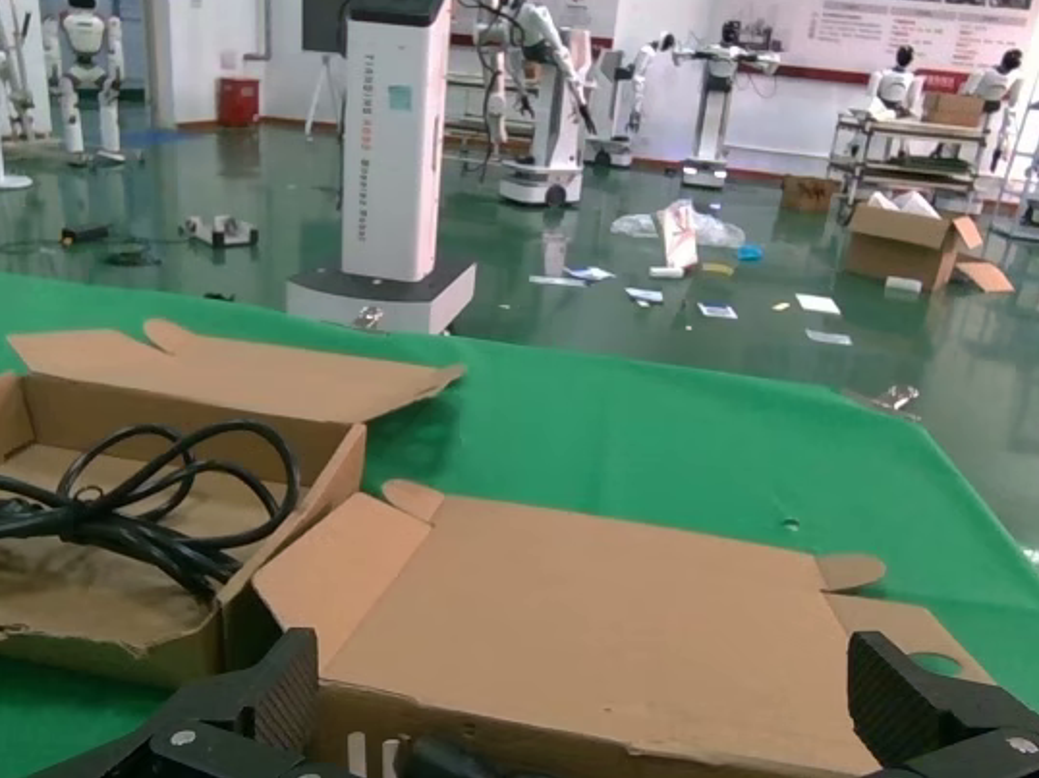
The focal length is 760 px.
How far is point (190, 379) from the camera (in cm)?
57.3
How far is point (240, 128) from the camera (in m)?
6.978
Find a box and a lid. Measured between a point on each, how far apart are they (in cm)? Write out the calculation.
Box: at (51, 601), depth: about 38.2 cm
Lid: at (387, 387), depth: about 62.5 cm
Gap in the image plane: about 15.8 cm
Depth gap = 62.5 - 38.2 = 24.3 cm
Straight-line distance = sqrt(gap in the image plane^2 + depth gap^2) = sqrt(15.8^2 + 24.3^2) = 29.0 cm
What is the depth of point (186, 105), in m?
6.360
